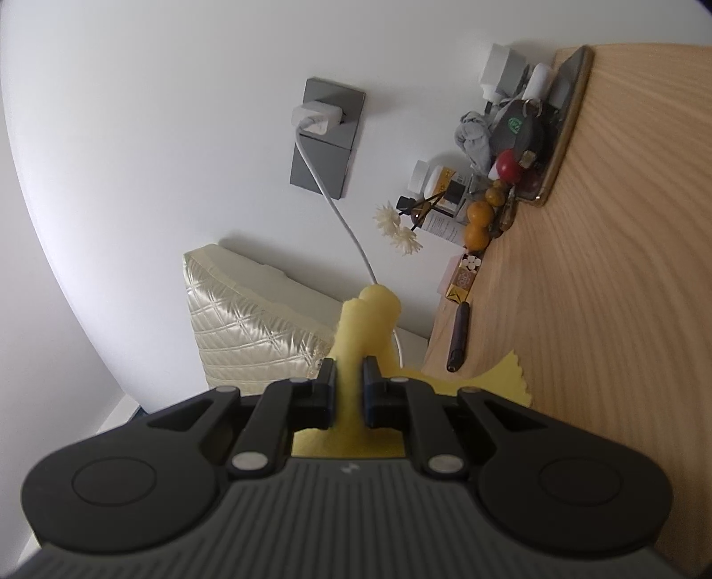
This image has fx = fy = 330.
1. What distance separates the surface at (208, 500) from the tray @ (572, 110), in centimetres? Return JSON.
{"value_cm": 25.9}
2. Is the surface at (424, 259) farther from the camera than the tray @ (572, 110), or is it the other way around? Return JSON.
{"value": "surface at (424, 259)"}
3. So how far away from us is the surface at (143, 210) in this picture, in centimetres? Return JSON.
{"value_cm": 65.7}
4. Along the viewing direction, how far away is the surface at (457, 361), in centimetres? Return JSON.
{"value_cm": 24.3}
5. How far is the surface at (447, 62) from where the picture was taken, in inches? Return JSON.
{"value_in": 11.9}
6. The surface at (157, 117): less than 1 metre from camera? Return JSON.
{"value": true}
